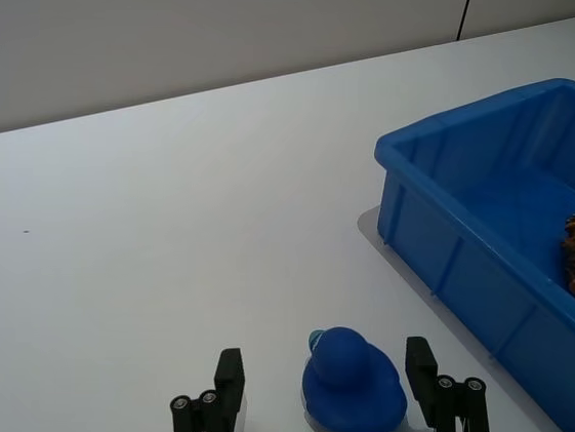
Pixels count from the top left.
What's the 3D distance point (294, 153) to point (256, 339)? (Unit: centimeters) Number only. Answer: 16.8
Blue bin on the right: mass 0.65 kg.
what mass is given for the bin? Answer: The bin's mass is given as 0.65 kg.
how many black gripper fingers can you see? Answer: There are two black gripper fingers in view.
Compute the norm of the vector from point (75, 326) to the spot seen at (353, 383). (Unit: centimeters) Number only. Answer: 15.6
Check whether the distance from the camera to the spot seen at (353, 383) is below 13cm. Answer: No.
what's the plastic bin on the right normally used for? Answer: It's normally used for holding and storing loose items.
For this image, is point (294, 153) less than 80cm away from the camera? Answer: Yes.
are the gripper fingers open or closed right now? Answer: The gripper fingers are open, with a gap between them.
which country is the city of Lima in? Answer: Lima is in Peru.
